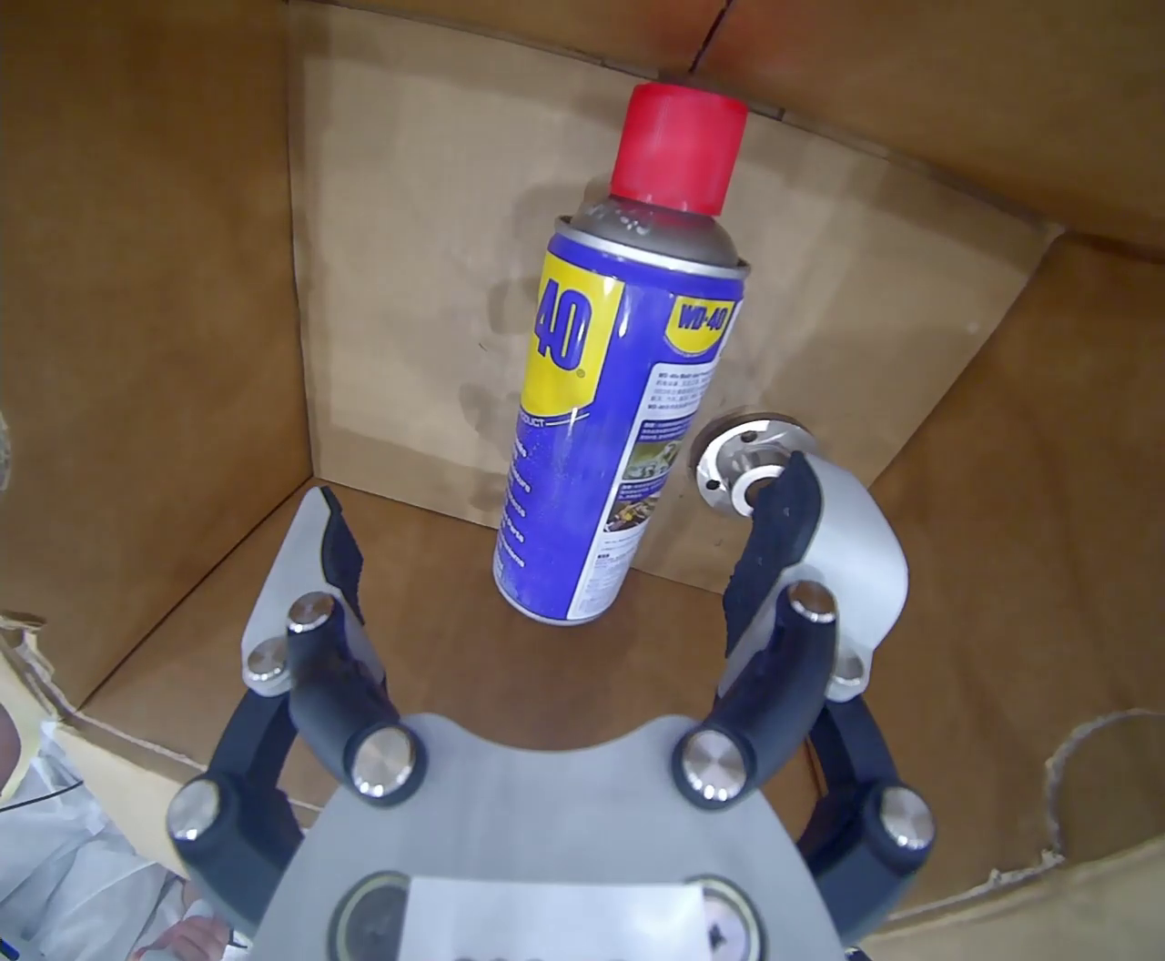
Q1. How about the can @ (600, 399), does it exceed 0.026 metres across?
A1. yes

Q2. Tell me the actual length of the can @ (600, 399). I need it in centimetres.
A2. approx. 19.0 centimetres

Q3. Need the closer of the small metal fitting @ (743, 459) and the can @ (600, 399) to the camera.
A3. the can

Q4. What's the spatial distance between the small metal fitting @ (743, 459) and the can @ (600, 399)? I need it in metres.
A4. approx. 0.093 metres

